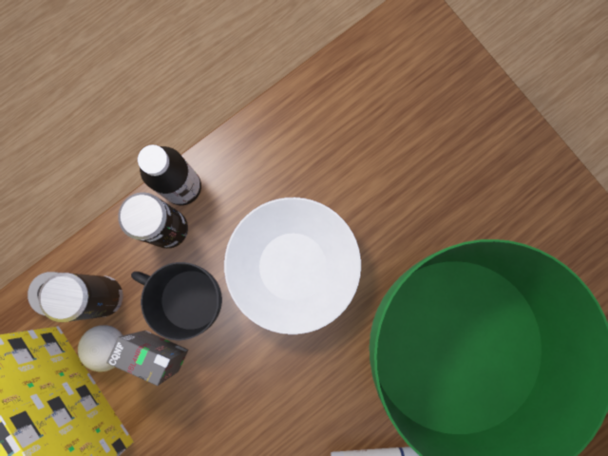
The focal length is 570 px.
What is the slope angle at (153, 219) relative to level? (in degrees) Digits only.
0
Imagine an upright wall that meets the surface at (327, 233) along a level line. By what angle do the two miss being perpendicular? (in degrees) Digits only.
52
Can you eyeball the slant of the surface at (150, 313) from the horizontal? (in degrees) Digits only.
87
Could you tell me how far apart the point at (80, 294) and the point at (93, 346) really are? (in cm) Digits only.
10.0
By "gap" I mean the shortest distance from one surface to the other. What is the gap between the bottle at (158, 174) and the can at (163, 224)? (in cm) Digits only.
0.7
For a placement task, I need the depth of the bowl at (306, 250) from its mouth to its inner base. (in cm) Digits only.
5.0
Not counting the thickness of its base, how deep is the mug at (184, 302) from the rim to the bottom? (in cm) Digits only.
7.1
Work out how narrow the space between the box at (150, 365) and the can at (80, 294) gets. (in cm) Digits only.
4.4
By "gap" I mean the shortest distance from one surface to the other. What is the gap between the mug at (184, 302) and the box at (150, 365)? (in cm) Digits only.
1.3
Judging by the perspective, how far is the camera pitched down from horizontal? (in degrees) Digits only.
84
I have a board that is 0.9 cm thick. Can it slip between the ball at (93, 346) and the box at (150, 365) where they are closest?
Nope.
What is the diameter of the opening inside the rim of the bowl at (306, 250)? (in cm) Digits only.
16.3
